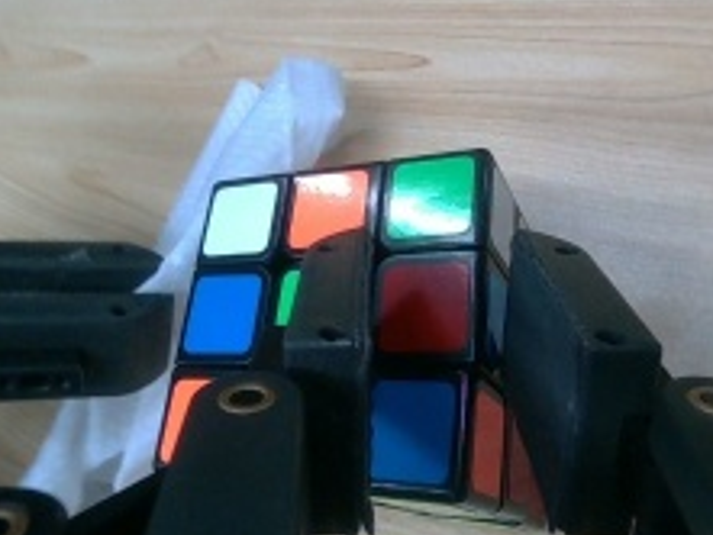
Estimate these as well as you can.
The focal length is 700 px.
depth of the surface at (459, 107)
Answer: Close to 192 mm.
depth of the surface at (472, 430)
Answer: Close to 85 mm.
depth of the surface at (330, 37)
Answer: Close to 231 mm.
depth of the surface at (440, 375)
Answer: Close to 89 mm.
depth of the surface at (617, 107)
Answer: Close to 168 mm.
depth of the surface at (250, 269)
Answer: Close to 109 mm.
